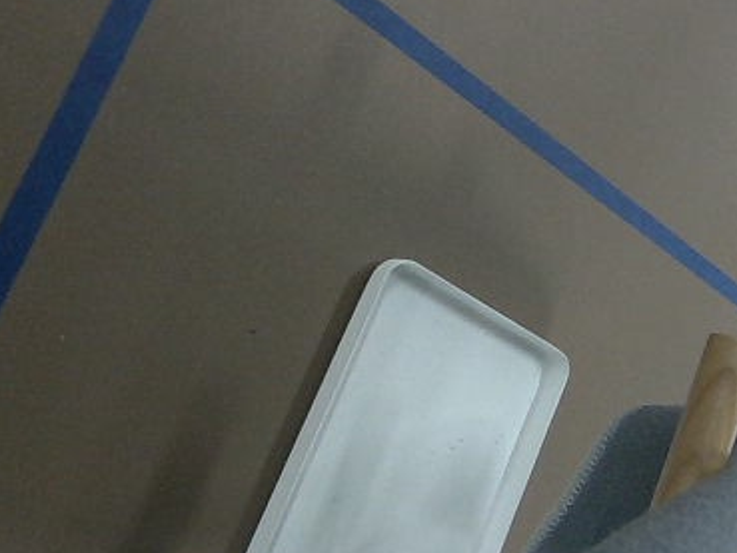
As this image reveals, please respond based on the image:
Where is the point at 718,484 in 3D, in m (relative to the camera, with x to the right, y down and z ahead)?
(0.092, 0.055, 0.238)

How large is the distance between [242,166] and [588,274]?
0.17 meters

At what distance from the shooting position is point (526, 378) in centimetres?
38.3

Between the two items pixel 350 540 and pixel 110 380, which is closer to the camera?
pixel 110 380

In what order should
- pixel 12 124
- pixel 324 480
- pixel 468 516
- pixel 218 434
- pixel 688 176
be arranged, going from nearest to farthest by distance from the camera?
pixel 12 124 < pixel 218 434 < pixel 324 480 < pixel 468 516 < pixel 688 176

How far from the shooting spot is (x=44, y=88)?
26.5 centimetres

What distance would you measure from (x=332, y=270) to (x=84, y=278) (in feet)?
0.27

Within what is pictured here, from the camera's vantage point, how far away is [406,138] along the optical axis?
1.103 ft

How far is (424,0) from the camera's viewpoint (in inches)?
13.16

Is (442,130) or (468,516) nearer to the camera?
(442,130)

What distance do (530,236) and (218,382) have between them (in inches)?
5.67

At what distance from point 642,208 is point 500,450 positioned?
130 millimetres

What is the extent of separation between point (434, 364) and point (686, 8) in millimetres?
210

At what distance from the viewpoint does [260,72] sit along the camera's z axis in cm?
30.1

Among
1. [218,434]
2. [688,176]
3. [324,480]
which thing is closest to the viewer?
[218,434]

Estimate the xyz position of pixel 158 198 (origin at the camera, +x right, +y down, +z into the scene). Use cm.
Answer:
(-6.2, -2.3, 28.7)

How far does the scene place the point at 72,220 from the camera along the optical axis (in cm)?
27.3

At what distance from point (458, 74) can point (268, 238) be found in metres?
0.10

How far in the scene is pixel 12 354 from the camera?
0.880 ft

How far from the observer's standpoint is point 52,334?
0.899ft

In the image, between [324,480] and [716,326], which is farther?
[716,326]

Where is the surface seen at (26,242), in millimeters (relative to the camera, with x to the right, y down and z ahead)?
(-94, -9, 267)

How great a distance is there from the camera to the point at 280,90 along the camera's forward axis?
305 millimetres
